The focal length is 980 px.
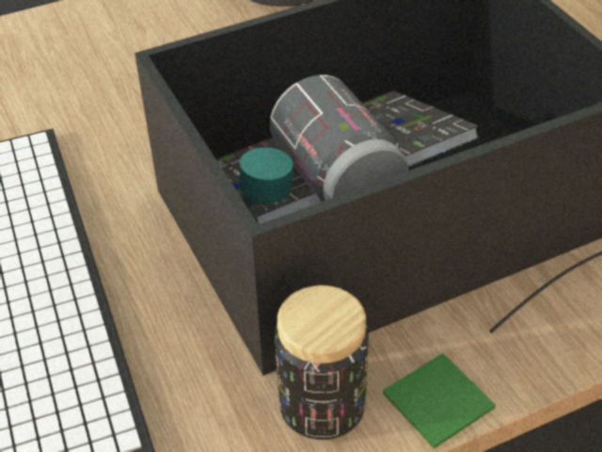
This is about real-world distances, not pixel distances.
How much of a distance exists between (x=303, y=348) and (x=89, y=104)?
514 millimetres

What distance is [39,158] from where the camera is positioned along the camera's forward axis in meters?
1.018

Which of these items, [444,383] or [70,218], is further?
[70,218]

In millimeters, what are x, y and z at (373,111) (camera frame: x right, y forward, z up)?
(71, 962, 112)

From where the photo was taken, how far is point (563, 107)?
95.2 cm

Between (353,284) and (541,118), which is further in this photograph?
(541,118)

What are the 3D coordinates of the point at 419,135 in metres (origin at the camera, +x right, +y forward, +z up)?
(0.107, 0.884, 0.082)

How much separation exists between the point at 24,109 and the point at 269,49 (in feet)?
1.074

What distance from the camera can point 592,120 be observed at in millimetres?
814

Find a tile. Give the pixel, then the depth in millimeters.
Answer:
[438,400], 810 millimeters

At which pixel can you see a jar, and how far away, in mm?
(322, 362), 718 mm

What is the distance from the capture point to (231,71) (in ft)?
3.070

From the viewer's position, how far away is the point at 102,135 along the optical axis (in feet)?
3.510

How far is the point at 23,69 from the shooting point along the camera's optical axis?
3.802ft

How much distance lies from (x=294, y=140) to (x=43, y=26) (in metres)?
0.531

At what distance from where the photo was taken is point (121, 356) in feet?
2.752

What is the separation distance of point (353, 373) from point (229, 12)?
2.094 ft

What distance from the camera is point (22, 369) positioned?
83.1 cm

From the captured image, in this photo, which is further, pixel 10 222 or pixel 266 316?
pixel 10 222
